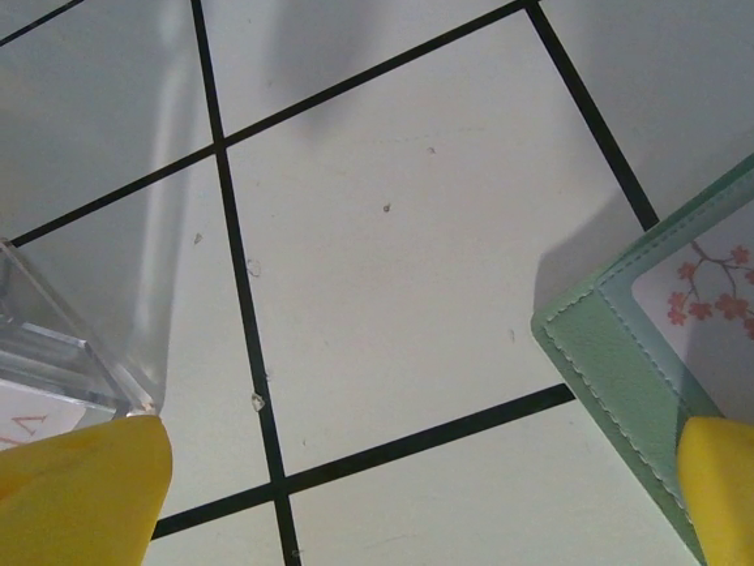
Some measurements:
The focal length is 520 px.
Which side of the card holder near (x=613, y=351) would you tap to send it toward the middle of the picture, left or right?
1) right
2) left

1

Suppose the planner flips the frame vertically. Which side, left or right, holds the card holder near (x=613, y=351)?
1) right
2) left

1

